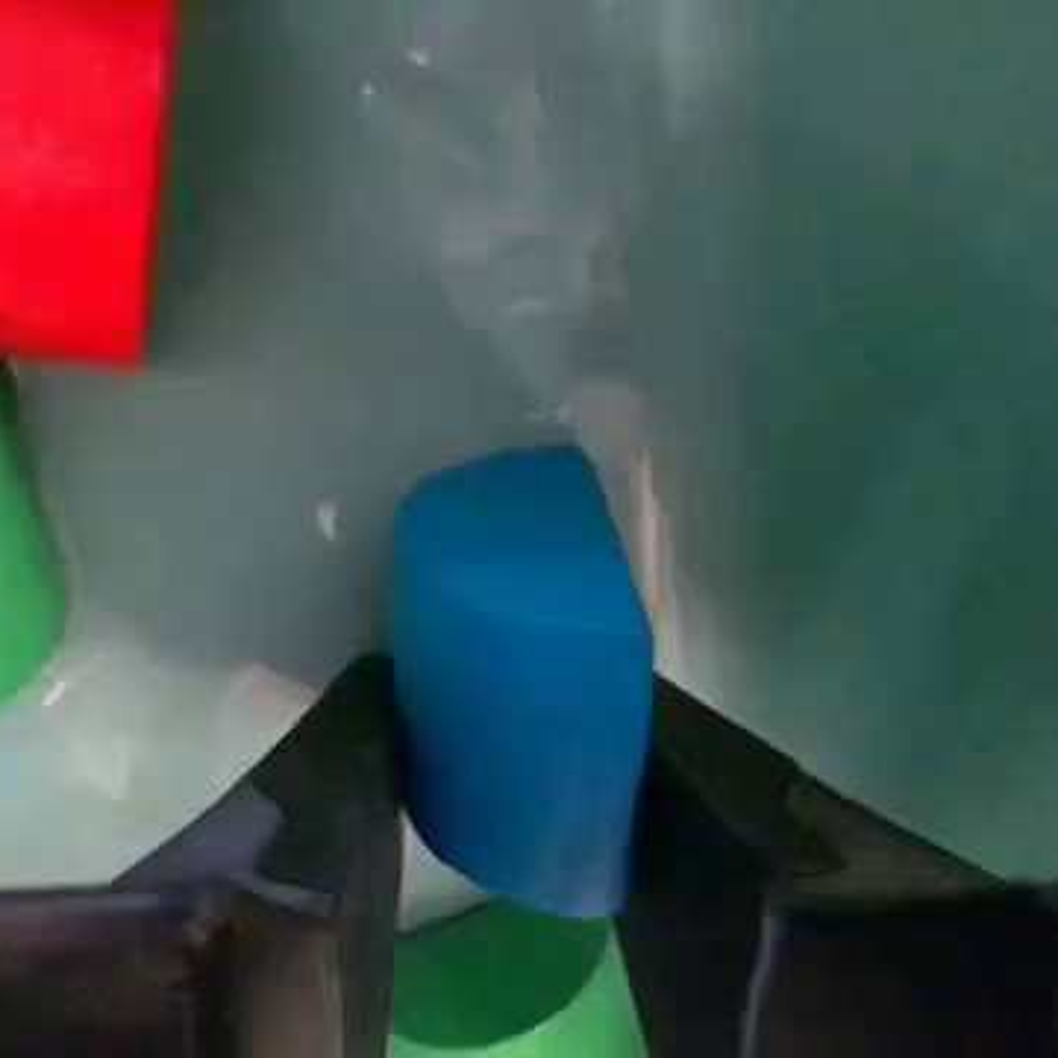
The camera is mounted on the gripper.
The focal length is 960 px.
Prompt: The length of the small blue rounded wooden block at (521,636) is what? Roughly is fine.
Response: roughly 5 cm

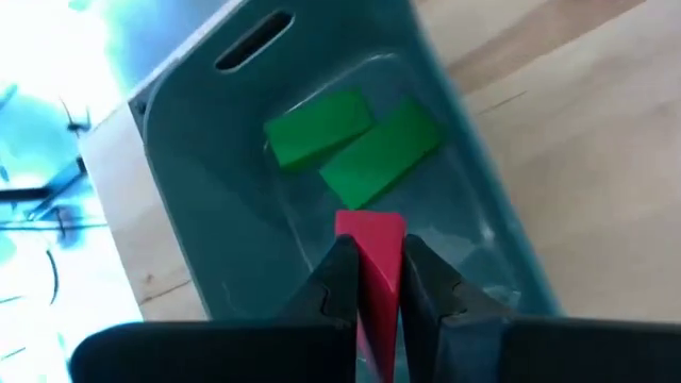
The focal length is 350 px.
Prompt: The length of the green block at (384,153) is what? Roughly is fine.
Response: roughly 7 cm

